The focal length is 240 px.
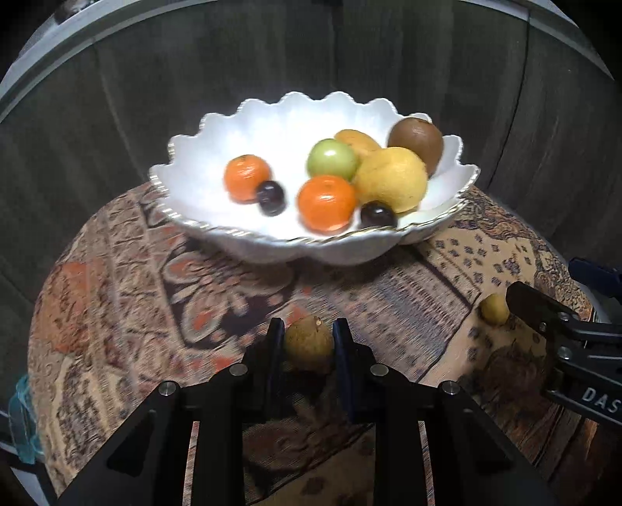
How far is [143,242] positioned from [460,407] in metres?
0.272

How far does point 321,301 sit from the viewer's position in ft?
0.529

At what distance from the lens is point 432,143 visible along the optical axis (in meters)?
0.168

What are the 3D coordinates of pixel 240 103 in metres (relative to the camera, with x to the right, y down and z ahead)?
(-0.123, -0.295, 0.355)

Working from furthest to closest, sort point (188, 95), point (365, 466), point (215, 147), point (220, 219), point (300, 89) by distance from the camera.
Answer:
point (300, 89)
point (188, 95)
point (215, 147)
point (220, 219)
point (365, 466)

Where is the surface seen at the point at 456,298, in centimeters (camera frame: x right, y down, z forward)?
(11.0, 2.5, 15.2)

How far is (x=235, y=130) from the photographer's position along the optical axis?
24.7 centimetres

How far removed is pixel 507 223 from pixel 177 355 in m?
0.331

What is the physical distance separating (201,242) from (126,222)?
13.3 cm

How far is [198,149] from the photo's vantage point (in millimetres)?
213

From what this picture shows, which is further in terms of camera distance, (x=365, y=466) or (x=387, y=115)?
(x=387, y=115)

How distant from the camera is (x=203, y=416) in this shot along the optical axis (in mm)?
52

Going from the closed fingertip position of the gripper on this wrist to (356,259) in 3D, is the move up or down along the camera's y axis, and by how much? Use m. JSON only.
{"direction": "up", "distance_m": 0.037}

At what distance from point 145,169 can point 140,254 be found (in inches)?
9.36

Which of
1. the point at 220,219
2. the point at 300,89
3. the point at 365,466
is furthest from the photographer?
the point at 300,89

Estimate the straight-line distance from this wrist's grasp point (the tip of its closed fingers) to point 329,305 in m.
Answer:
0.033

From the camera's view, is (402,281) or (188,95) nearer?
(402,281)

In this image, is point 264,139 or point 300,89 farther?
point 300,89

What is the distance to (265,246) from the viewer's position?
11.1 cm

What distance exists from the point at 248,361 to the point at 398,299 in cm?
11.3

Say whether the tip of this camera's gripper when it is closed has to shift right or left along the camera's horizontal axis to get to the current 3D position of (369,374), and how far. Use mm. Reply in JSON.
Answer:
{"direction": "right", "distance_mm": 21}

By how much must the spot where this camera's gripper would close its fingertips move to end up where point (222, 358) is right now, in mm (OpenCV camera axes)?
(-54, 25, 7)

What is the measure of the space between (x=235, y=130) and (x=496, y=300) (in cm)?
31.1

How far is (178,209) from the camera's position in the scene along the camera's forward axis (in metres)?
0.142

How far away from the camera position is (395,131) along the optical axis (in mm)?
177

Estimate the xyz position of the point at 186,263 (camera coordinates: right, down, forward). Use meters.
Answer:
(-0.103, -0.001, 0.185)

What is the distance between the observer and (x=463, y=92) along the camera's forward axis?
0.230 meters
